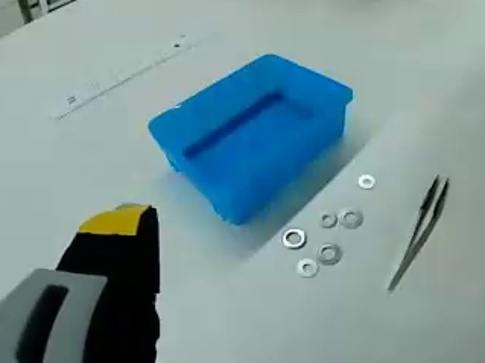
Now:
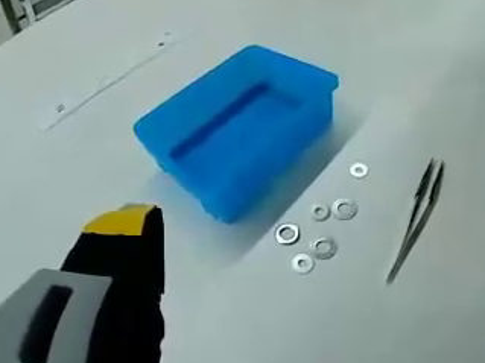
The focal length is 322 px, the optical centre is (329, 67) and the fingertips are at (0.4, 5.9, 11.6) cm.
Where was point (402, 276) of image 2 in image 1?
[403, 285]
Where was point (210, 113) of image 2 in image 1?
[224, 116]
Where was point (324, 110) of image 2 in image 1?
[336, 121]
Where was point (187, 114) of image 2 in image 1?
[202, 116]
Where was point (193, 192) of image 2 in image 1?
[205, 192]
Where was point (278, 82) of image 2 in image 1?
[293, 92]
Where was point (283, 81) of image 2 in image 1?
[297, 91]
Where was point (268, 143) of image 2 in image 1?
[282, 150]
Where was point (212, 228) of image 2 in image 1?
[220, 228]
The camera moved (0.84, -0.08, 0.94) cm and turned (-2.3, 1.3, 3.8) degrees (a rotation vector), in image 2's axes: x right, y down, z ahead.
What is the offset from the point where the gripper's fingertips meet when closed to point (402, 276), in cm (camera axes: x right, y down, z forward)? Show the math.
Match in image 1: (403, 285)
Lens distortion: too large to triangulate
Depth by eye ≈ 19.1 cm
Right of the camera ≈ 5.2 cm
Down from the camera ≈ 15.0 cm
From the fingertips = (right, down, depth) − fingertips = (5.2, 15.0, 19.1) − (0.4, 5.9, 11.6) = (4.8, 9.1, 7.5) cm
Between the fingers? no
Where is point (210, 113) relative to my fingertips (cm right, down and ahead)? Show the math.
Match in image 1: (224, 116)
Lens distortion: too large to triangulate
Depth by eye ≈ 32.4 cm
Right of the camera ≈ -12.7 cm
Down from the camera ≈ 4.9 cm
From the fingertips = (right, down, depth) − fingertips = (-12.7, 4.9, 32.4) − (0.4, 5.9, 11.6) = (-13.1, -1.0, 20.8) cm
Between the fingers? no
